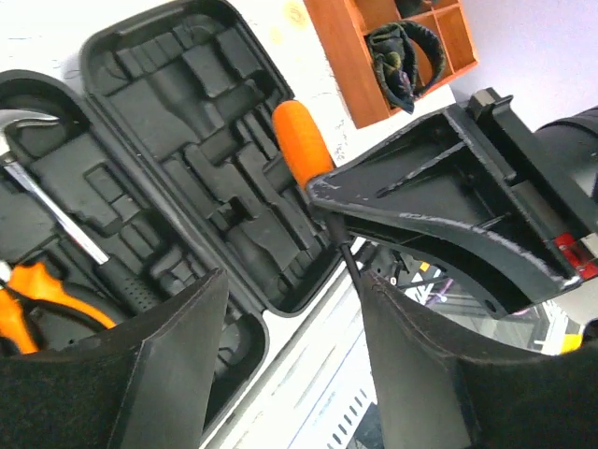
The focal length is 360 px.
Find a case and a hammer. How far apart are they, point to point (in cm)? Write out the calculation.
Case: pixel (164, 163), depth ≈ 25.9 cm
Hammer: pixel (121, 281), depth ≈ 23.7 cm
Offset across the image ≈ 8.4 cm
Depth offset = 25.9 - 23.7 = 2.2 cm
Distance = √(offset across the image² + depth offset²) = √(8.4² + 2.2²) = 8.7 cm
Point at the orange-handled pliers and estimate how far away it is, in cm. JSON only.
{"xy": [32, 282], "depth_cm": 20.4}
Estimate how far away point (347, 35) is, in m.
0.373
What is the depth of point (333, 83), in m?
0.408
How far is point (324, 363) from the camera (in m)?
0.371
